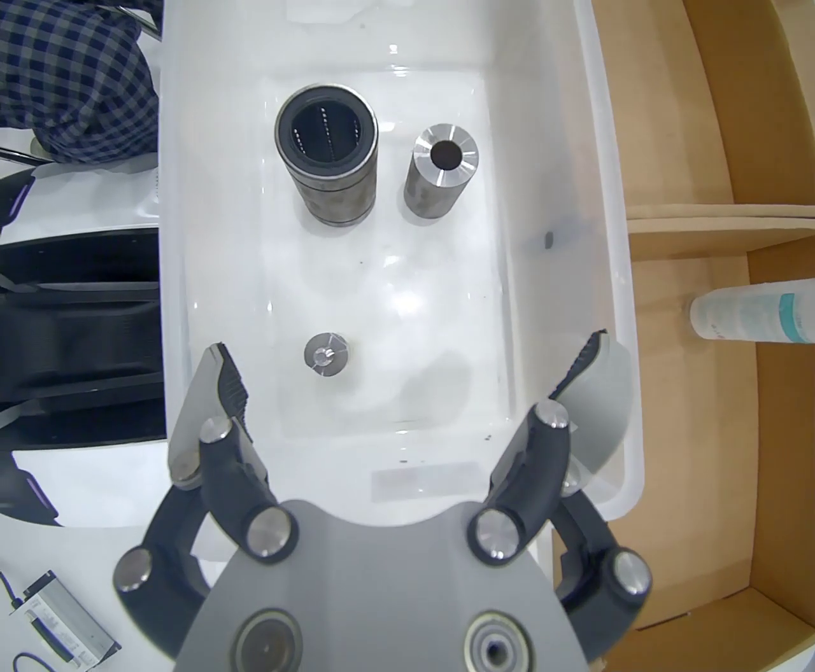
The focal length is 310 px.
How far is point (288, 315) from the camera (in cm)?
21.6
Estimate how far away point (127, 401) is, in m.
0.503
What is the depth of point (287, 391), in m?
0.216
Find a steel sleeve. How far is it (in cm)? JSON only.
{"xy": [441, 168], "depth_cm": 17.5}
